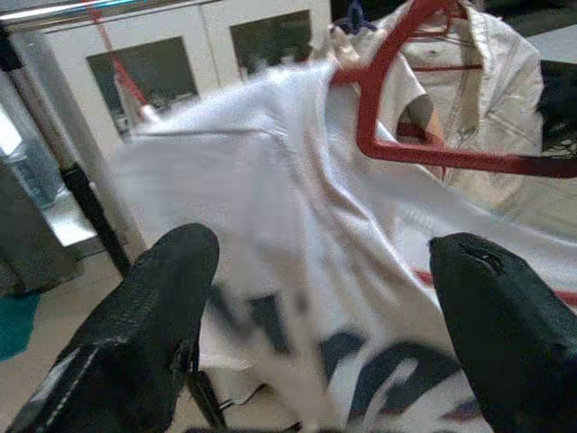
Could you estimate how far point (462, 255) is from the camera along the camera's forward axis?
0.282 ft

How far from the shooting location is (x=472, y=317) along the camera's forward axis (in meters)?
0.080

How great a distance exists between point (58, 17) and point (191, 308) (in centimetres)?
41.7

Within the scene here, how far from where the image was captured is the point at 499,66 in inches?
21.75

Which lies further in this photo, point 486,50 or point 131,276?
point 486,50

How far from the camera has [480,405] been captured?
0.245 ft

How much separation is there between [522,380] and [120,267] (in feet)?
1.893

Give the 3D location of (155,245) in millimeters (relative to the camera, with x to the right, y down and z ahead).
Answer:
(-32, 7, 86)

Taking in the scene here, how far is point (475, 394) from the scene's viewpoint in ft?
0.249

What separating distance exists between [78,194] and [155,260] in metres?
0.478

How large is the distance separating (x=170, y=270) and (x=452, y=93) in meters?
0.602

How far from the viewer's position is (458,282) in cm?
8.6

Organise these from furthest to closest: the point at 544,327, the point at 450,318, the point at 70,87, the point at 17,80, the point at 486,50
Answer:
the point at 70,87, the point at 486,50, the point at 17,80, the point at 450,318, the point at 544,327

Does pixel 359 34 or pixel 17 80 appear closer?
pixel 17 80

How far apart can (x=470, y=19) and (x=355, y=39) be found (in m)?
0.170

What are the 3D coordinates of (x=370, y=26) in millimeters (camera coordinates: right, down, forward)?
(121, -296, 564)

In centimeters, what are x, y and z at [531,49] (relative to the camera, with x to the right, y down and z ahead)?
(36.8, -26.0, 56.0)

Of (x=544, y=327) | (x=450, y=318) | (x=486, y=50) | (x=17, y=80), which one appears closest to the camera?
(x=544, y=327)

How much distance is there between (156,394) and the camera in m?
0.066

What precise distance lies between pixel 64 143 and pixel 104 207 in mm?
116

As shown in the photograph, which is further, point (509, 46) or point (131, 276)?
point (509, 46)

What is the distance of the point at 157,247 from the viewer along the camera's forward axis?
8.3 centimetres

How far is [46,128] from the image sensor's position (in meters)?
0.416
